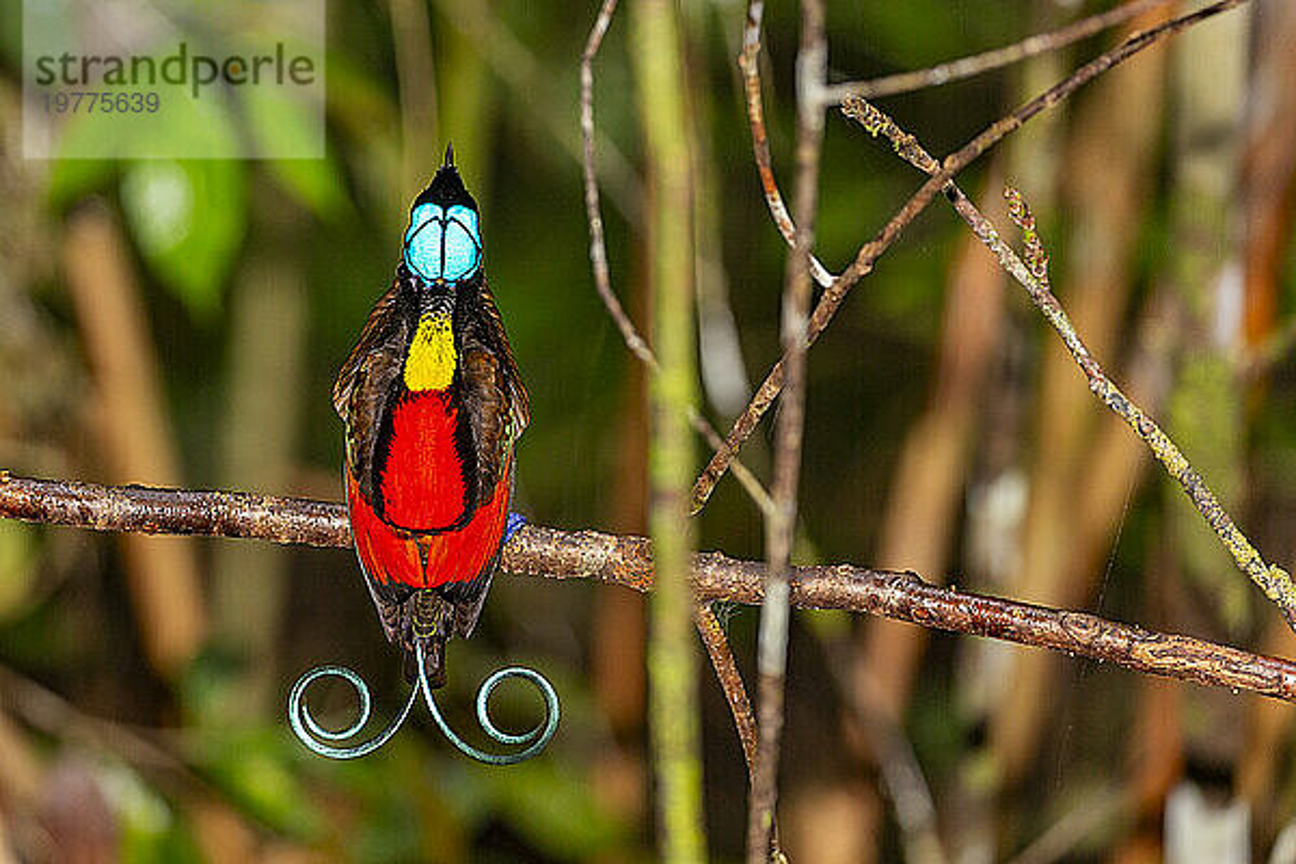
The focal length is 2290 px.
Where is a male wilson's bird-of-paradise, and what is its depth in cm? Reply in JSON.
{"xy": [428, 461], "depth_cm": 58.9}
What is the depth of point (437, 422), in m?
0.586
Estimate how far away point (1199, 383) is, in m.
0.855
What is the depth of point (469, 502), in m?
0.594
